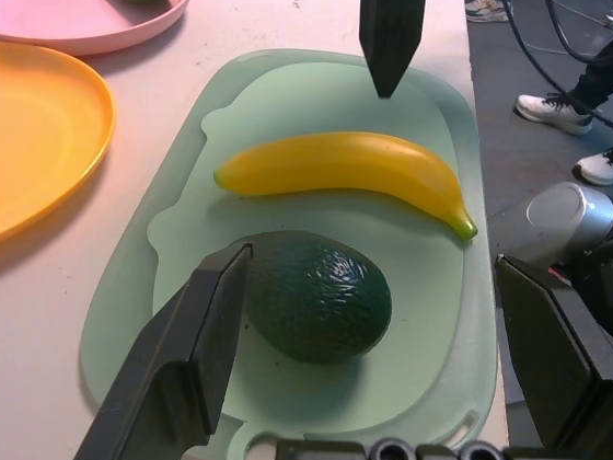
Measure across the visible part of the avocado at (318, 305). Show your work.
Actual span ≈ 5.3 cm
Edge pixels: (317, 235), (319, 363)
Span in the image = √((319 - 317)² + (363 - 235)²) = 128 px
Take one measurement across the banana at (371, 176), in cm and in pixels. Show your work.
Actual span ≈ 12.9 cm
Edge pixels: (244, 151), (461, 194)
Span in the image = √((461 - 244)² + (194 - 151)²) = 221 px
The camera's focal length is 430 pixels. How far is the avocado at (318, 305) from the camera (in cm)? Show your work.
Distance = focal length · actual span / span in the image = 430 · 5.3 / 128 = 17.8 cm
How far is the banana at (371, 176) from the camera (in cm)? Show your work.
Distance = focal length · actual span / span in the image = 430 · 12.9 / 221 = 25.1 cm
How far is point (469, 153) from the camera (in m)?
0.302
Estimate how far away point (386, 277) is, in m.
0.234
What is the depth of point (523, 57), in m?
1.872
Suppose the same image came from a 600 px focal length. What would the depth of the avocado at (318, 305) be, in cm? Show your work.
Distance = focal length · actual span / span in the image = 600 · 5.3 / 128 = 24.8 cm
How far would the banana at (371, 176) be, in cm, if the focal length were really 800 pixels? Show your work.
Distance = focal length · actual span / span in the image = 800 · 12.9 / 221 = 46.7 cm
